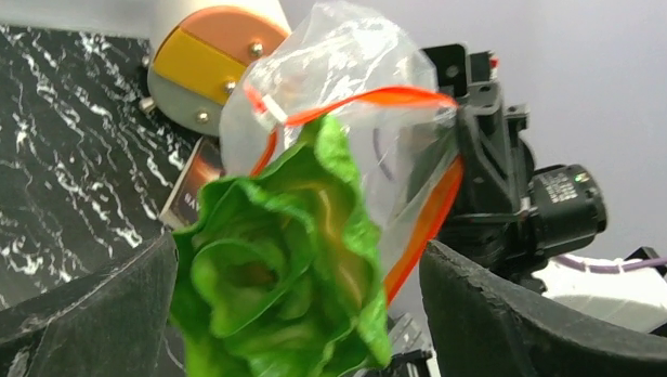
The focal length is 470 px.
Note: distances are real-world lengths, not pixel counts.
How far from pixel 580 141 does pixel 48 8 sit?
0.85 m

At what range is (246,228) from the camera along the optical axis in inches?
7.93

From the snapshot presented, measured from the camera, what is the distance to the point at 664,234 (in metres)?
0.70

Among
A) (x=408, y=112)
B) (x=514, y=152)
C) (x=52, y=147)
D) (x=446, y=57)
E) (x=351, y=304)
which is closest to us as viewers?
(x=351, y=304)

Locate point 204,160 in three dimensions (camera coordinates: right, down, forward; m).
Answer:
(-0.213, -0.045, 0.757)

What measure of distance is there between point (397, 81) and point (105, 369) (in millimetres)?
200

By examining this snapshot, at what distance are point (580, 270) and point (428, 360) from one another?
244 mm

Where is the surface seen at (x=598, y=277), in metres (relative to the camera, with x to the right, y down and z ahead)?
(0.245, 0.083, 0.450)

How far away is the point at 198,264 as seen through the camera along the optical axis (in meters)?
0.20

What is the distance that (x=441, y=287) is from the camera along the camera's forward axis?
4.87 inches

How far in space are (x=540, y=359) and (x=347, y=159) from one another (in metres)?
0.14

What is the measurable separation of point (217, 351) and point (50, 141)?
20.45 inches

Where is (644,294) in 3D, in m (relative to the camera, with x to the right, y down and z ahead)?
(0.296, 0.101, 0.464)

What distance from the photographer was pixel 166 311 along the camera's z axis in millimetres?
133

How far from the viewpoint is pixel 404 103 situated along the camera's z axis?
0.767 ft

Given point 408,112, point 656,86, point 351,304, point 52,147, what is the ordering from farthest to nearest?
point 656,86 > point 52,147 > point 408,112 > point 351,304

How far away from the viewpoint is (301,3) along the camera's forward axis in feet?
2.96

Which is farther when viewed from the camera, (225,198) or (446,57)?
(446,57)

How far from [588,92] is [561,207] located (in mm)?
446

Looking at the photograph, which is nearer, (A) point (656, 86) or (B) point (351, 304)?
(B) point (351, 304)

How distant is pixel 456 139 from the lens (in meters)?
0.23

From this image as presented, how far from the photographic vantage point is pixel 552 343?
0.07 m

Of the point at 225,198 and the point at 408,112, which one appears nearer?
the point at 225,198
